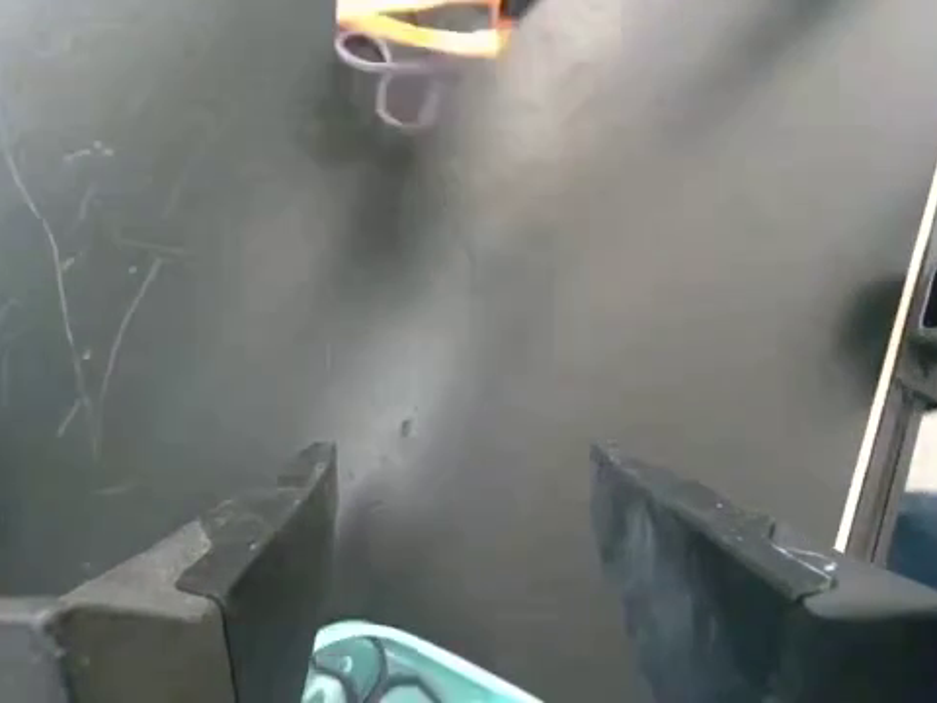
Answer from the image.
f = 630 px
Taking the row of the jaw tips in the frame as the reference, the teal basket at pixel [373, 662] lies below it.
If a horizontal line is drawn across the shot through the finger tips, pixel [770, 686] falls below it.
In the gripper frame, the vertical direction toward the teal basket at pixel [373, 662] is down.
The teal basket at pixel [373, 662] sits 142 millimetres from the gripper's fingertips.
